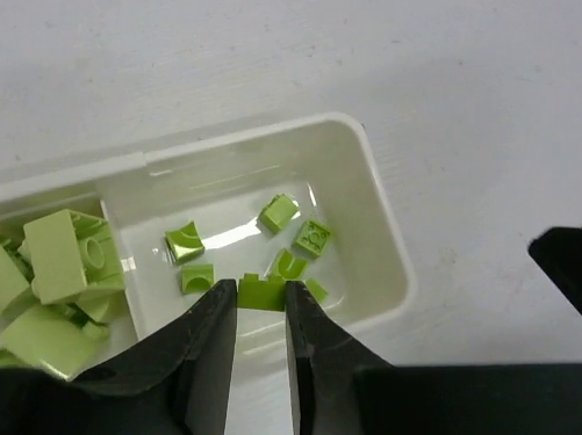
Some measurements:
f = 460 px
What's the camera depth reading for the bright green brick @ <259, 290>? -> Roughly 14.2 cm.
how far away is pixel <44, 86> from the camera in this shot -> The camera is 24.7 cm from pixel <44, 86>.
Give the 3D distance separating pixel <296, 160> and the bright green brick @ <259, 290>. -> Looks like 11.4 cm.
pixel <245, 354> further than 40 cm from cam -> nope
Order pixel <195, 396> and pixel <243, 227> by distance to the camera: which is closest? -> It looks like pixel <195, 396> is nearer.
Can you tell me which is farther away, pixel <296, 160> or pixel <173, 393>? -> It's pixel <296, 160>.
